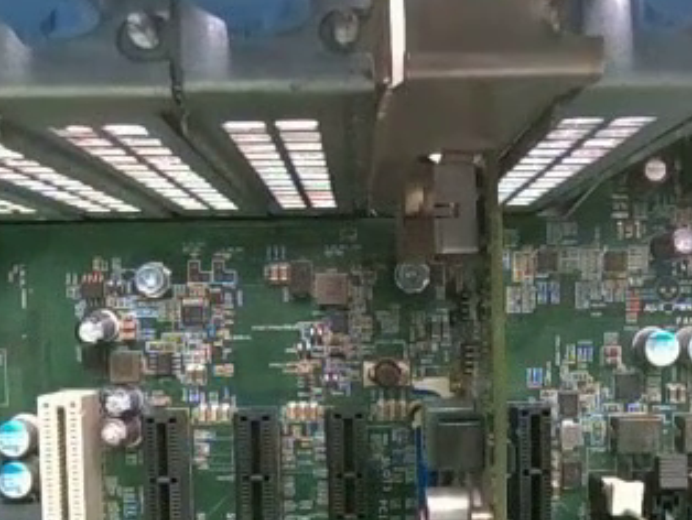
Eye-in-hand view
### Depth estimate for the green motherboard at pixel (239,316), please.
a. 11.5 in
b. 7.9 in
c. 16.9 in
b

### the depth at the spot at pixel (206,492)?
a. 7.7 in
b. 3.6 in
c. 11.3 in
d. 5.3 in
a

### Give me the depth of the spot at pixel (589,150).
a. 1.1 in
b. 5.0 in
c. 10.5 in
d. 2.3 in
b

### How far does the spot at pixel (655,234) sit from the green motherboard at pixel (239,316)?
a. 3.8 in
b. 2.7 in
a

